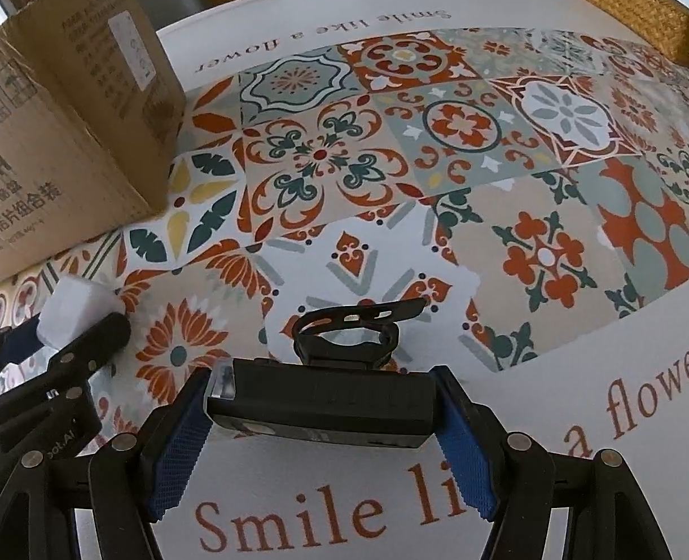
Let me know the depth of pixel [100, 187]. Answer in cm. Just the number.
15.4
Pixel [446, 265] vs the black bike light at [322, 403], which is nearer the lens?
black bike light at [322, 403]
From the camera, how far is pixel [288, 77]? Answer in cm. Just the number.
24.5
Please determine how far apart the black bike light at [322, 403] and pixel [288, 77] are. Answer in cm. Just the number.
25.2
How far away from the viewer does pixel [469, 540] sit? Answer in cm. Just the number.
10.0
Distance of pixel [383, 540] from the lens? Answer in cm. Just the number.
10.5
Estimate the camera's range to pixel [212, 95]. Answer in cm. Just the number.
25.1
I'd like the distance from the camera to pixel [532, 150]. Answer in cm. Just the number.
17.9
